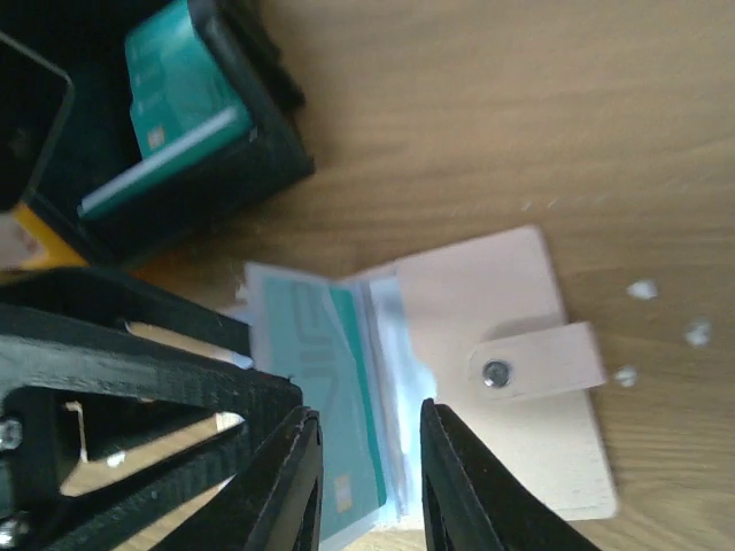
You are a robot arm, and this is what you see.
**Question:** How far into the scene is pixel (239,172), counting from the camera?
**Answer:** 18.8 cm

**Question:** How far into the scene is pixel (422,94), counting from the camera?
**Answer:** 20.6 cm

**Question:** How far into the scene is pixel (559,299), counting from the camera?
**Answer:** 16.8 cm

